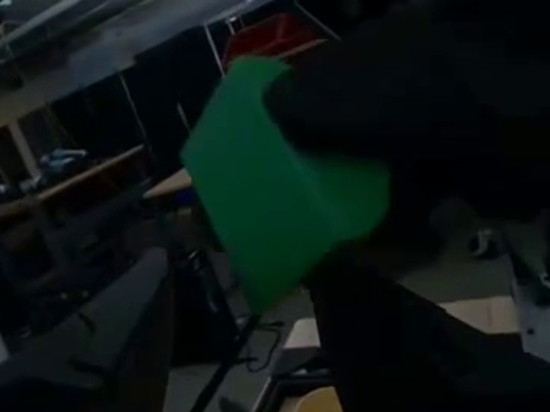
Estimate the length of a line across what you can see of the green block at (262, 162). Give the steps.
Physical size ≈ 3.7 cm
Opposite edges: (213, 97), (328, 251)
Size in pixels = sqrt((328 - 213)^2 + (251 - 97)^2) = 192 px
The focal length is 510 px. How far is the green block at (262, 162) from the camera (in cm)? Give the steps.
Distance from the camera = focal length * physical size / size in pixels = 510 * 3.7 / 192 = 9.8 cm
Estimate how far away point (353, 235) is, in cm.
8.5
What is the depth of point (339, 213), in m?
0.086
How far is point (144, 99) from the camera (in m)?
4.644
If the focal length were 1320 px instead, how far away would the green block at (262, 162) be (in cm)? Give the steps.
Distance from the camera = focal length * physical size / size in pixels = 1320 * 3.7 / 192 = 25.4 cm
